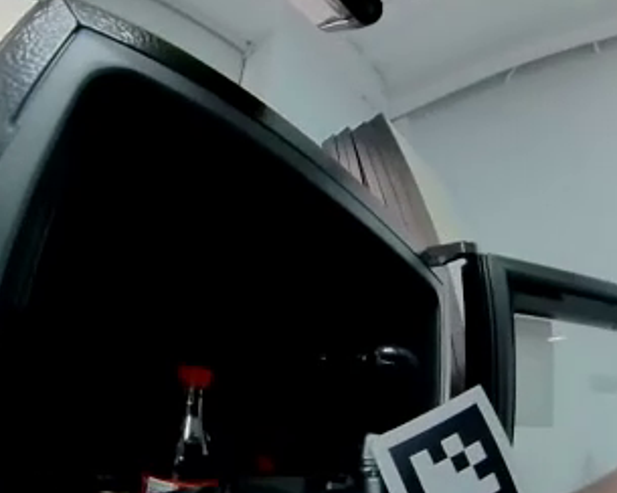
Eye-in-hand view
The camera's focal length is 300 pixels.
The depth at pixel (316, 116) is 1.40 metres.
Taking depth into account, pixel (316, 116) and pixel (29, 93) are 1.43 metres apart.
The segment joining pixel (480, 178) and pixel (435, 140) has a length of 0.41 metres.
The depth of pixel (480, 178) is 1.66 metres.
